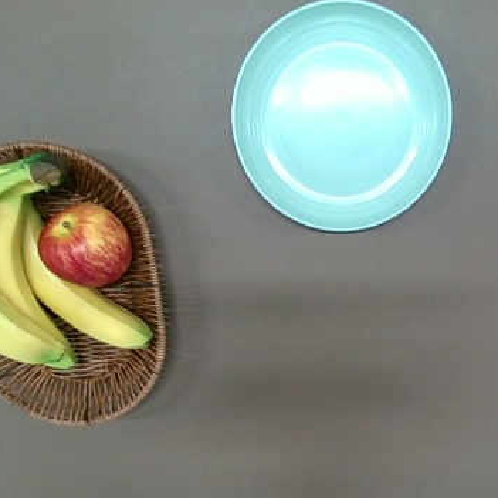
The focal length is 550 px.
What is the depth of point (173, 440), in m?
0.61
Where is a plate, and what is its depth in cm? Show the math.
Position in the image: (344, 102)
Edges: (231, 114), (450, 114)
Size in pixels = 450 - 231 = 219 px
Actual size: about 19.7 cm
Depth = focal length * actual size / size in pixels = 550 * 19.7 / 219 = 49.5 cm
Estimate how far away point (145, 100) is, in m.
0.51
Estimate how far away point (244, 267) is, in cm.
55.5
